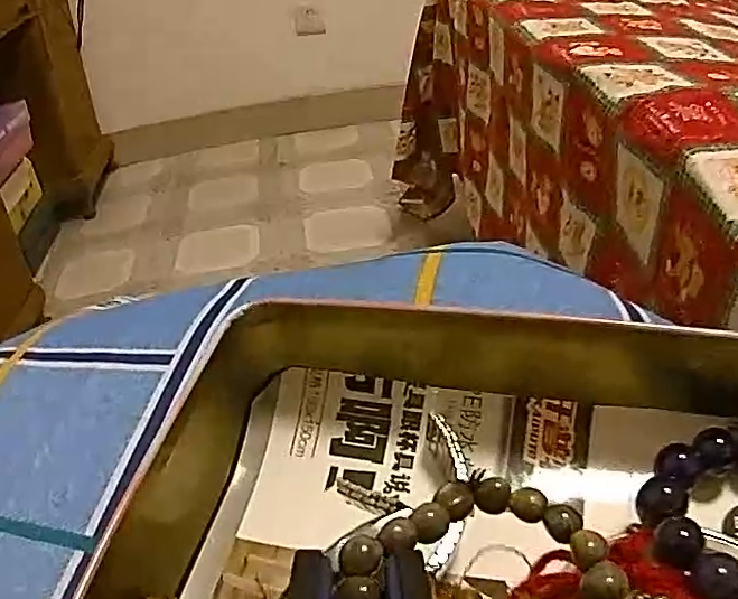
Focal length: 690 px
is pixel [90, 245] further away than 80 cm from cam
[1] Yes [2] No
1
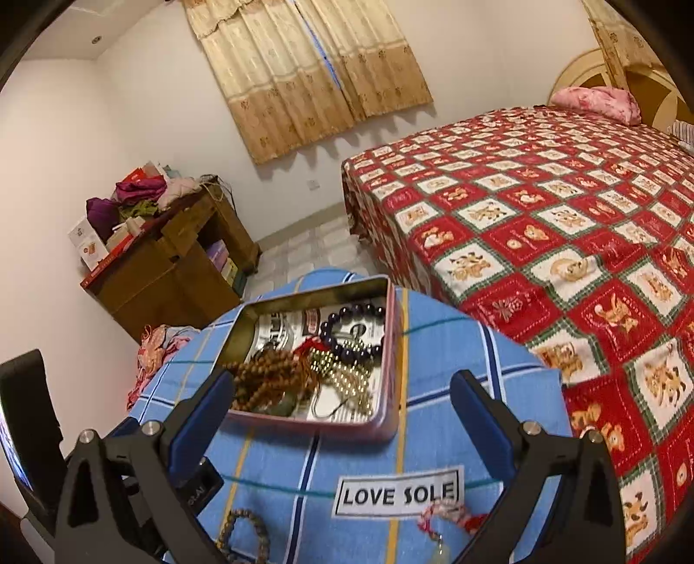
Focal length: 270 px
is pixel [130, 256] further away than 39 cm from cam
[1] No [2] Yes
2
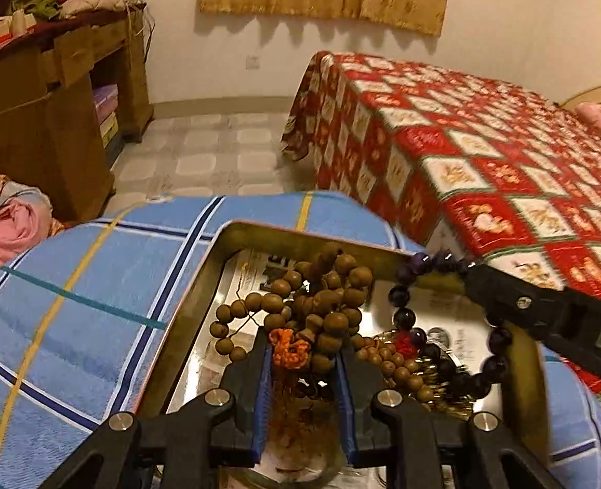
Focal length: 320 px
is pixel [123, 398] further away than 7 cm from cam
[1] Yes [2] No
1
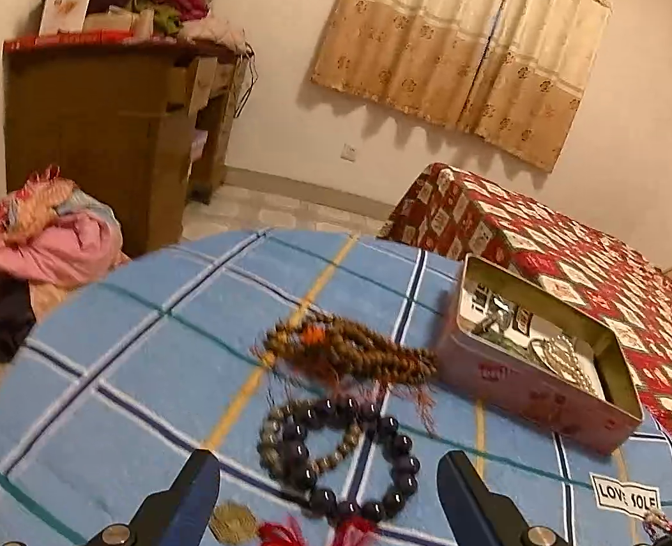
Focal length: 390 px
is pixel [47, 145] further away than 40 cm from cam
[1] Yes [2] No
1
